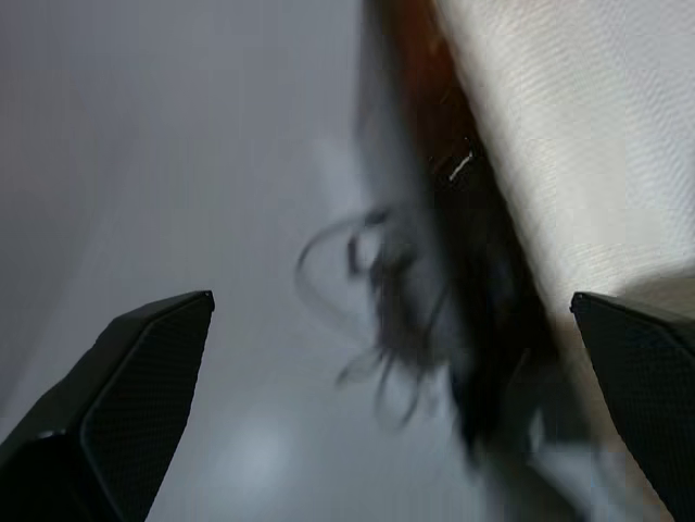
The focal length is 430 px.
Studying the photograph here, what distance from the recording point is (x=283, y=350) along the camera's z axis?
65.2 centimetres

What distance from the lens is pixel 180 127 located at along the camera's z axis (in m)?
0.697

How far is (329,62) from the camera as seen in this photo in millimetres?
651

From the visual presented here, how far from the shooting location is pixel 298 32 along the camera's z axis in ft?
2.175

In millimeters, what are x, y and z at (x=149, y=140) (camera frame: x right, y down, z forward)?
(-327, -207, 708)

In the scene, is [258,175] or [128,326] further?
[258,175]

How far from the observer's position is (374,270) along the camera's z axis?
0.629 metres

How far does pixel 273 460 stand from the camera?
65.0 cm

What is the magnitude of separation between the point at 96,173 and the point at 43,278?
0.684ft

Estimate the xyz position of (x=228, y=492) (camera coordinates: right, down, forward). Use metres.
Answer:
(-0.182, 0.356, 0.661)

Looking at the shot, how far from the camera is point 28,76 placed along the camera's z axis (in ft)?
2.495

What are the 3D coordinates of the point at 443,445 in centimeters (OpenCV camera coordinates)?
(14.1, 25.8, 60.5)

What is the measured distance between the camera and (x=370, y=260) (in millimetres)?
631

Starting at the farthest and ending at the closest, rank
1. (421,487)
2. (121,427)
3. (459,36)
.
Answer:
1. (421,487)
2. (459,36)
3. (121,427)

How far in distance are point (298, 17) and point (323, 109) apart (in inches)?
6.13

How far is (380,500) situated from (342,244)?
15.01 inches

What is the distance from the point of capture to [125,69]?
2.367ft

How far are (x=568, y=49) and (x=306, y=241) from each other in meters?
0.447

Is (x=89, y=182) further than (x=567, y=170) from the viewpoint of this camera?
Yes

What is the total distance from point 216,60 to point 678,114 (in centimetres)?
64.1

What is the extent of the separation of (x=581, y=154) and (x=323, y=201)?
0.425 m

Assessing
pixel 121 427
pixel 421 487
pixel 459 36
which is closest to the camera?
pixel 121 427
